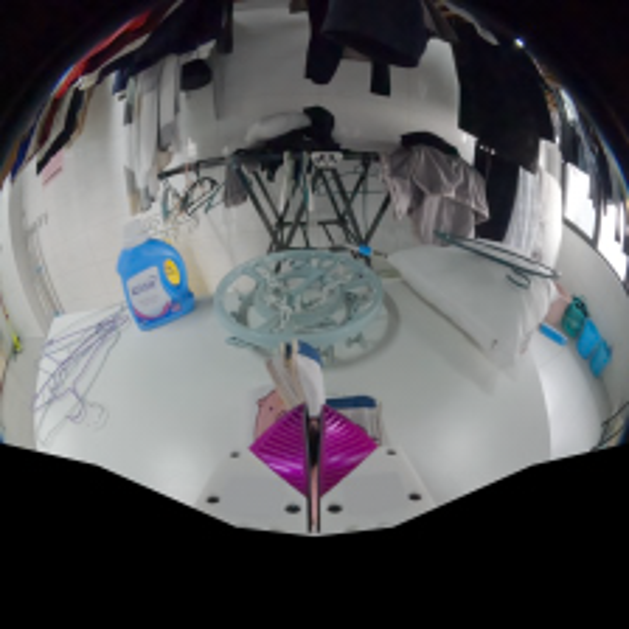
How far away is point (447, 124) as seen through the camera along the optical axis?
1.10 metres

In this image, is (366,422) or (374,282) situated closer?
(366,422)

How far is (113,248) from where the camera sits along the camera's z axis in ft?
4.25

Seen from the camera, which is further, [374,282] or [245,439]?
[374,282]

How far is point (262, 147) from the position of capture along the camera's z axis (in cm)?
95.5

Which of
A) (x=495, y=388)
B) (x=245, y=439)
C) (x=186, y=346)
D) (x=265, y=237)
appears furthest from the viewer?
(x=265, y=237)

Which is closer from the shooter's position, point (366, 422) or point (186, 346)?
point (366, 422)

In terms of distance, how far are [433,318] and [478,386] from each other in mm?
188

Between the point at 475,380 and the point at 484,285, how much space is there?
0.17 meters

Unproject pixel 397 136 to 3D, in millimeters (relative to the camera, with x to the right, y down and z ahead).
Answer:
(521, -1122, 1182)

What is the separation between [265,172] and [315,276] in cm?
98.2

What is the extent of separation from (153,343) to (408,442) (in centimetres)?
48.5

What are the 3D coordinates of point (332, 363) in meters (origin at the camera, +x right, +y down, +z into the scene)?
(0.029, 0.081, 0.392)

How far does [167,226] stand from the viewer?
0.79 m

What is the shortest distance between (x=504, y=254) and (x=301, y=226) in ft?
3.54

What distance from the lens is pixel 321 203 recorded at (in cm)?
142.5

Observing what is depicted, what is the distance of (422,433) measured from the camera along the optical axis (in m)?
0.28

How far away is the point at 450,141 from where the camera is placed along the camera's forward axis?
1.19m

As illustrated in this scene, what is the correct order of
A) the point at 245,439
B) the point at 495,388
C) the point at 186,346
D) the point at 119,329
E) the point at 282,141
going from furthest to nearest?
the point at 282,141
the point at 119,329
the point at 186,346
the point at 495,388
the point at 245,439

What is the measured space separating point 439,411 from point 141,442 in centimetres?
44.1

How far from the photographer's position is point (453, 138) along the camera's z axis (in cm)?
117.3

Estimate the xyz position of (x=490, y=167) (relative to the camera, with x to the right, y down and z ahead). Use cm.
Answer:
(93.1, -77.9, 85.7)

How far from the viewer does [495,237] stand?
1.05 m
